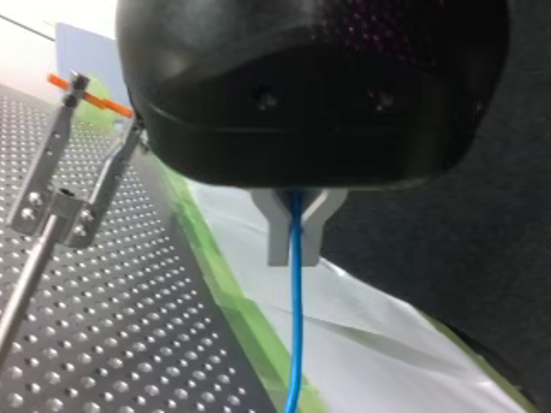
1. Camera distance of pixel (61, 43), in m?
1.075 m
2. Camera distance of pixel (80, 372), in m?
0.292 m
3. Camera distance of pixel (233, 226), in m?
0.714 m
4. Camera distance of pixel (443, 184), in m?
0.816 m
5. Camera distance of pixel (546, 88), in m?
0.757 m
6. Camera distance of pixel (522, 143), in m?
0.768 m
